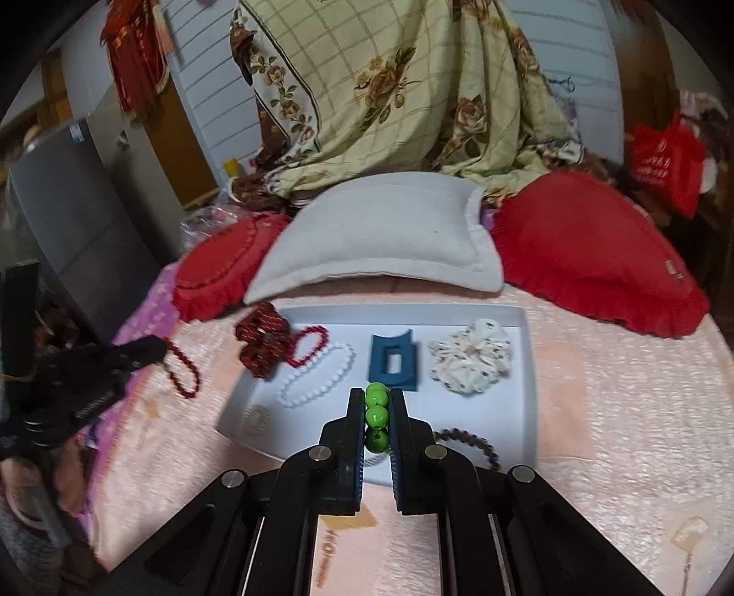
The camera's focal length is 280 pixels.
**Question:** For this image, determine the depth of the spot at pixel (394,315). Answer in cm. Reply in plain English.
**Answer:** Seen from the camera, the spot at pixel (394,315) lies at a depth of 36.2 centimeters.

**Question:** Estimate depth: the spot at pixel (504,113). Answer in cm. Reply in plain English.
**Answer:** Seen from the camera, the spot at pixel (504,113) lies at a depth of 57.7 centimeters.

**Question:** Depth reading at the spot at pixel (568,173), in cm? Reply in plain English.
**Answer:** From the lens, the spot at pixel (568,173) is about 38.3 centimeters away.

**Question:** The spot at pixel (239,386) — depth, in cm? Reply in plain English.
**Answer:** The camera depth at the spot at pixel (239,386) is 33.4 centimeters.

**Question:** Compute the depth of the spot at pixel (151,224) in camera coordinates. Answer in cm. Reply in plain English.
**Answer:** The camera depth at the spot at pixel (151,224) is 136.3 centimeters.

